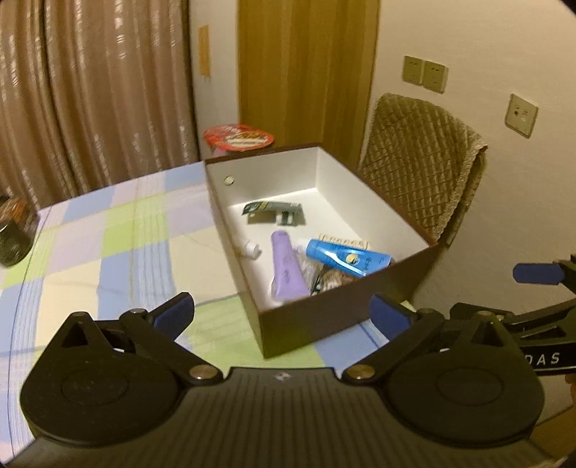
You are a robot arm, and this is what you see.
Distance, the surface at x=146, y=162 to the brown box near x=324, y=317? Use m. It comes to 1.495 m.
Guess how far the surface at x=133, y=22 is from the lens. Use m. I'd estimate 0.881 m.
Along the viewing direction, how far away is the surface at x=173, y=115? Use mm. Roughly 1299 mm from the viewpoint.
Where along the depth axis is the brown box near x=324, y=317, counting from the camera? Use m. The brown box near x=324, y=317 sits about 0.283 m away.
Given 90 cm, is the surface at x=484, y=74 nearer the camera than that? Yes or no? Yes.
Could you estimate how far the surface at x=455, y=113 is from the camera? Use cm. The camera is 58.7 cm from the surface at x=455, y=113.
